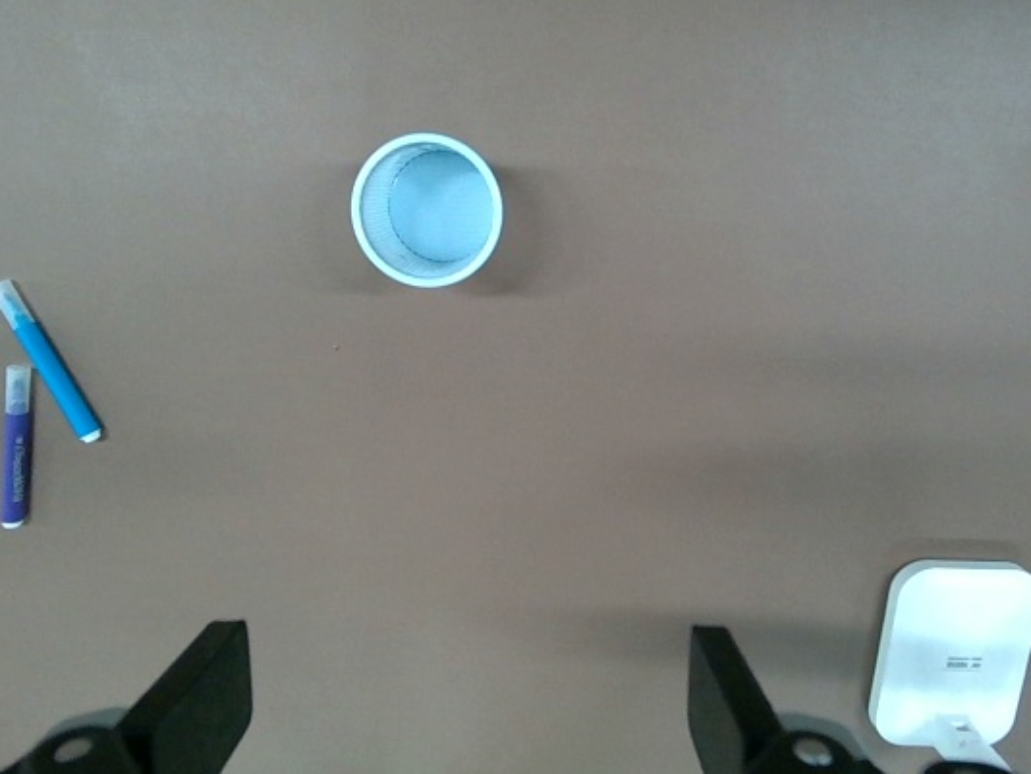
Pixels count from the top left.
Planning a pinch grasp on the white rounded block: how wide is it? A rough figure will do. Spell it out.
Five inches.
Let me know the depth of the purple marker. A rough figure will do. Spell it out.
Twenty-two inches.
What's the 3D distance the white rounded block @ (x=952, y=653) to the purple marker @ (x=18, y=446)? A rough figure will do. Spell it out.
Thirty inches.
